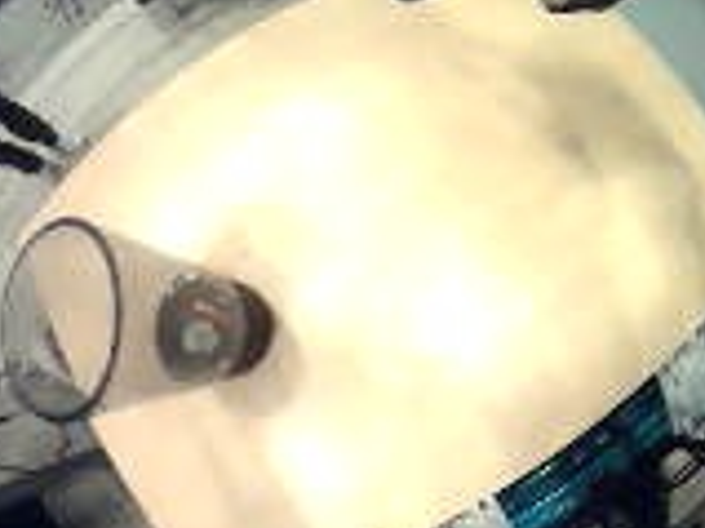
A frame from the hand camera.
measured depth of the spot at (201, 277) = 250 mm
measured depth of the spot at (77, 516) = 944 mm
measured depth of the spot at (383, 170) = 422 mm
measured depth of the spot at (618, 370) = 351 mm
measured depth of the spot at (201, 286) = 240 mm
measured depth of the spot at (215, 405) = 368 mm
